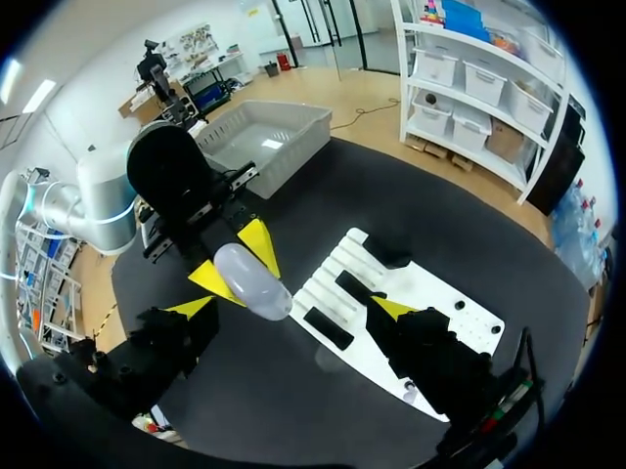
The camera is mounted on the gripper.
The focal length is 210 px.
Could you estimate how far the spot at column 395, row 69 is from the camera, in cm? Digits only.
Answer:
223.2
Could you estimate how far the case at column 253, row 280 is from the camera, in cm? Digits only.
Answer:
10.0
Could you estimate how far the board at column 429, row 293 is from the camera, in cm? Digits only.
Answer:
22.3
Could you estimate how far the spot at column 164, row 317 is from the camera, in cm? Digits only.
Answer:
6.5
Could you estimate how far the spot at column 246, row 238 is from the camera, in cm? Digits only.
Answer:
15.2
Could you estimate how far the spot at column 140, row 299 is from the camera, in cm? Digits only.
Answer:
33.7
